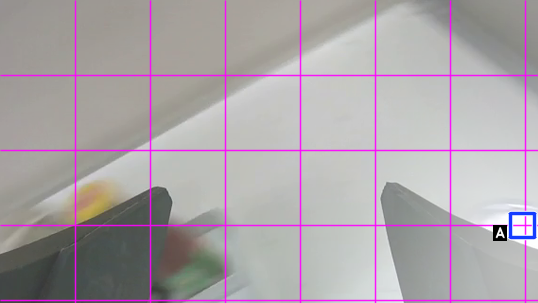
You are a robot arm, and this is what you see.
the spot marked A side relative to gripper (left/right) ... right
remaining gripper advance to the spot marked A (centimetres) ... 8.1
